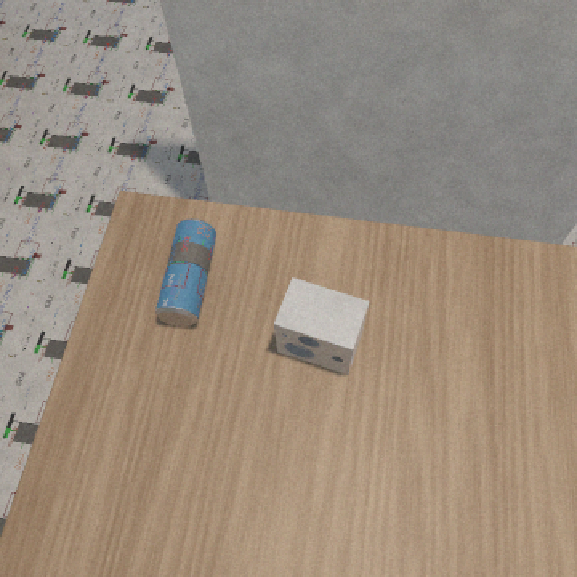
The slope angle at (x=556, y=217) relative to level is 90 degrees.
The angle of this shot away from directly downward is 26 degrees.
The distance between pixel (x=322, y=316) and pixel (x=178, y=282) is 189 mm.
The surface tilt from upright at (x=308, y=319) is 90 degrees.
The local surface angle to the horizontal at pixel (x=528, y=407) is 0 degrees.
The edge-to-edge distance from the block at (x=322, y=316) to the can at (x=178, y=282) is 104 mm.
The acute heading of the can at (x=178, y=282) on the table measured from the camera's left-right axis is 82 degrees.
